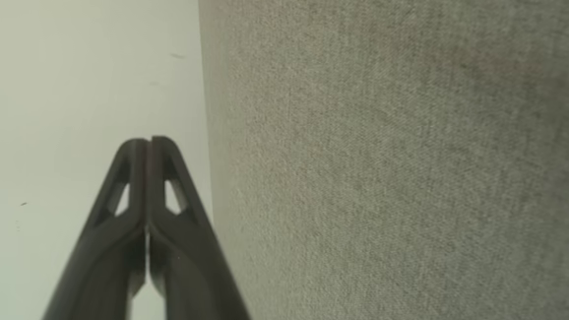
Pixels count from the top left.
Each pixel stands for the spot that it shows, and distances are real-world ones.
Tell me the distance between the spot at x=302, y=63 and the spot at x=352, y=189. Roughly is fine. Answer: 2in
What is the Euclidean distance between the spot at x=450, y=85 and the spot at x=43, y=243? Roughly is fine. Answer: 25in
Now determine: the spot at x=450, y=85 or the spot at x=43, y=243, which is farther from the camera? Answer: the spot at x=43, y=243
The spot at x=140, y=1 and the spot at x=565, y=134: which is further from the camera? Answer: the spot at x=140, y=1
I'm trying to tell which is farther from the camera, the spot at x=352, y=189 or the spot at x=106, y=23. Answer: the spot at x=106, y=23
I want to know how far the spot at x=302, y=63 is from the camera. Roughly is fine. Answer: 8in
